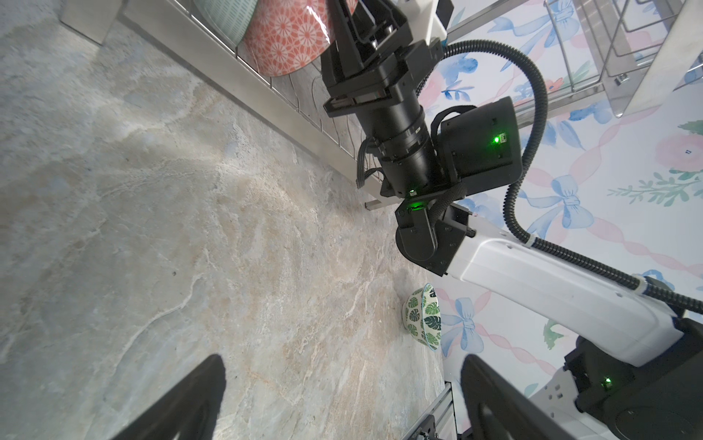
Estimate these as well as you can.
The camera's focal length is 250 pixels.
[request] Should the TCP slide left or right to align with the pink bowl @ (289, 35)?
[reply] left
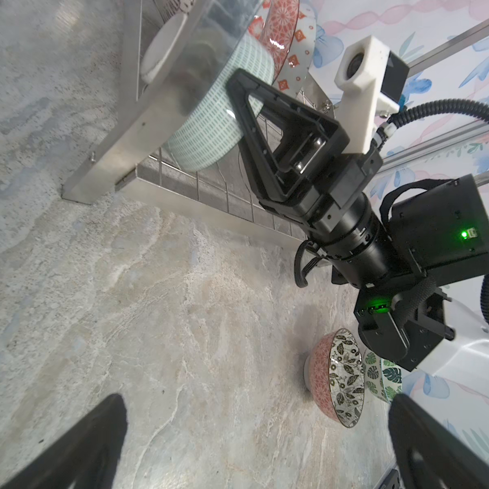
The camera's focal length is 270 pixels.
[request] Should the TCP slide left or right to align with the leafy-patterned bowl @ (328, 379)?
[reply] right
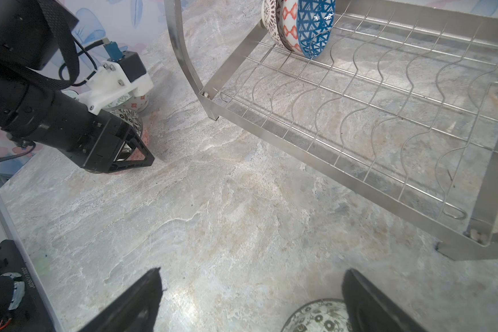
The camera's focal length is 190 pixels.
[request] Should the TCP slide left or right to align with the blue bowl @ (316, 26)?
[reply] right
